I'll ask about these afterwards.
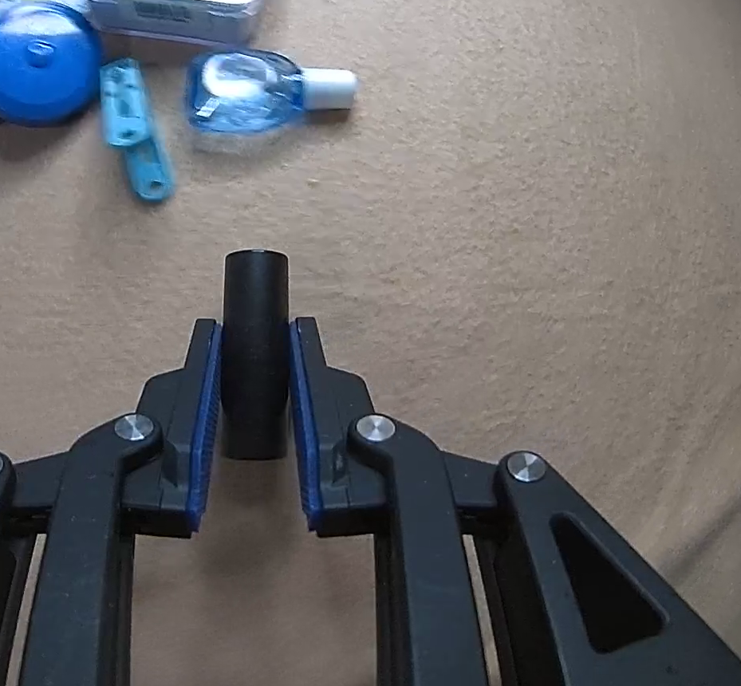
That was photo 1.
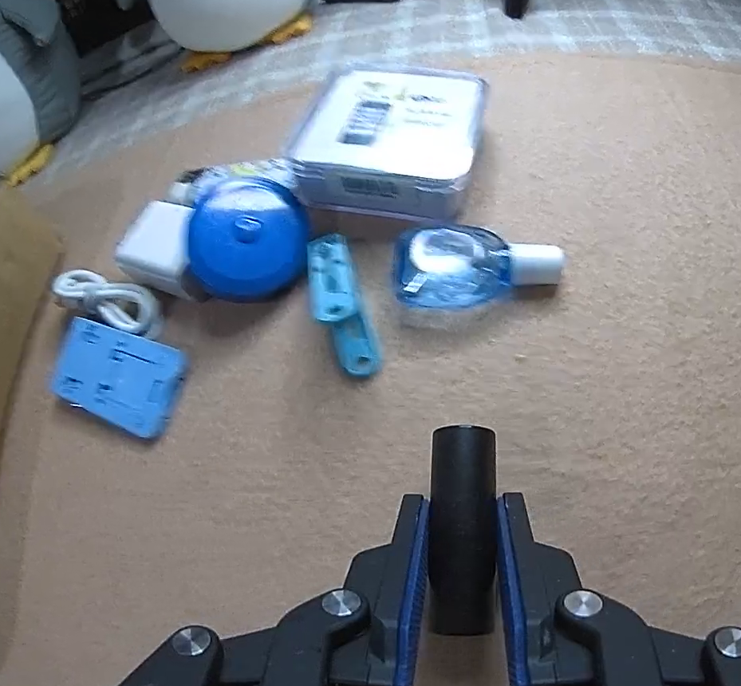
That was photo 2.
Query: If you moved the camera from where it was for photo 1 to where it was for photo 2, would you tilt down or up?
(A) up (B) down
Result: (A)
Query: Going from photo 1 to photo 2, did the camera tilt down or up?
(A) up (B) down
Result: (A)
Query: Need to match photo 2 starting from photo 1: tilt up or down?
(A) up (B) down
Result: (A)
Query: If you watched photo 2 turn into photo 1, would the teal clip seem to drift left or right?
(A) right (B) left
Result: (B)
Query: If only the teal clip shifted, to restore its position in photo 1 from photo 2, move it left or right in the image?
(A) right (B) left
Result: (B)
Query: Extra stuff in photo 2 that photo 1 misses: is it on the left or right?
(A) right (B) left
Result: (B)
